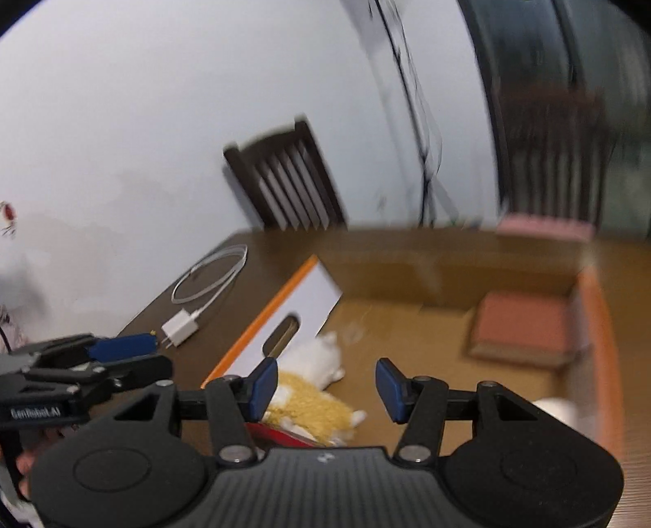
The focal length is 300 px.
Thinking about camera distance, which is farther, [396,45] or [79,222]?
[396,45]

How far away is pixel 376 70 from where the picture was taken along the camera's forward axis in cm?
149.7

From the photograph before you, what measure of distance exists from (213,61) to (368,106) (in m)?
0.98

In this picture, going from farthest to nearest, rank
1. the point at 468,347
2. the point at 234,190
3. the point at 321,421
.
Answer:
the point at 234,190 → the point at 468,347 → the point at 321,421

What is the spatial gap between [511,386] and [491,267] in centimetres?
12.5

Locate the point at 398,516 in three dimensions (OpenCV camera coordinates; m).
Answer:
(0.011, 0.038, 0.033)

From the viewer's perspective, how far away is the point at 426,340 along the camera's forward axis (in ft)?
1.01

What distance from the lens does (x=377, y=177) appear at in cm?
157.1

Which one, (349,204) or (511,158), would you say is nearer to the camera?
(511,158)

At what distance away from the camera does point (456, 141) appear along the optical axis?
1.53 metres

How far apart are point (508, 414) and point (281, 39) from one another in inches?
50.21

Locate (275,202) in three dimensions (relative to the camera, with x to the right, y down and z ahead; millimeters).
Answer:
(-147, -183, 876)

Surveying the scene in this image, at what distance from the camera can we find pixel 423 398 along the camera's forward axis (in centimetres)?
8.2

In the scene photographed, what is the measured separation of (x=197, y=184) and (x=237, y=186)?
0.455 feet

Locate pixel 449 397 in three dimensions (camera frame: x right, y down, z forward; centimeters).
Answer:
(4.1, 4.3, 8.7)

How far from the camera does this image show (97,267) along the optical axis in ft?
1.72

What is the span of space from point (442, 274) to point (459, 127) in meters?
1.53

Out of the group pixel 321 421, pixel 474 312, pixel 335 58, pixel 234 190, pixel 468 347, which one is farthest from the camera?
pixel 335 58

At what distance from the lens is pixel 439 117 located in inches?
58.84

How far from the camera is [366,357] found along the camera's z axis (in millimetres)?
314

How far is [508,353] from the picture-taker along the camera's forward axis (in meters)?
0.24

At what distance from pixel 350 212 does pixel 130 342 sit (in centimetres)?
123.2
